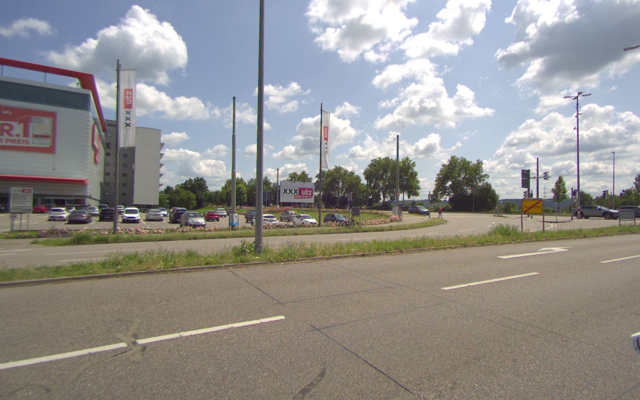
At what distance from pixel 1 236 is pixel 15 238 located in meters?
2.46

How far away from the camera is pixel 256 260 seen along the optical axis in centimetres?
787

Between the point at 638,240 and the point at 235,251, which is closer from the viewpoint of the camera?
the point at 235,251

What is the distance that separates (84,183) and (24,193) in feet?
177

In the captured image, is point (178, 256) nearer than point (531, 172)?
Yes

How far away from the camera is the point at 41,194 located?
220 feet

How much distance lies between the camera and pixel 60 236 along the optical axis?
1715 cm

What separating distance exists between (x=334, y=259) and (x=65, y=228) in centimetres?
2064

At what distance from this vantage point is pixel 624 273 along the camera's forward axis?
23.1 ft

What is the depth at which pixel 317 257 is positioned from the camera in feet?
28.1

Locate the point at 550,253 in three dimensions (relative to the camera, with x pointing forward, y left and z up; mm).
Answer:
(9783, -6675, -1486)

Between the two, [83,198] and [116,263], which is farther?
[83,198]

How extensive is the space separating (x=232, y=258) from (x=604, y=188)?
5566cm

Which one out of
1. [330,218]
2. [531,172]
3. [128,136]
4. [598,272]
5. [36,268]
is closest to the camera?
[36,268]

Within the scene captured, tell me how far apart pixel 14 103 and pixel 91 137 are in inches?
554

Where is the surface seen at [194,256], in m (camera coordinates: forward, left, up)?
(7.47, 2.79, -1.21)

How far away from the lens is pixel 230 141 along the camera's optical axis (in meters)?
25.6

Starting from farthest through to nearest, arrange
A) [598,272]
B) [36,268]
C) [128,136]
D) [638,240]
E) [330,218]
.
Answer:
[330,218]
[128,136]
[638,240]
[598,272]
[36,268]

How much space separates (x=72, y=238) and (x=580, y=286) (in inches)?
802

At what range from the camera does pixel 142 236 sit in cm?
1855

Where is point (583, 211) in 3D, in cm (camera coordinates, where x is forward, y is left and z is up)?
(4192, -3261, -139)

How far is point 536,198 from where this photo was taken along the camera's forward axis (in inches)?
607

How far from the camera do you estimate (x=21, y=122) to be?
65.1 meters
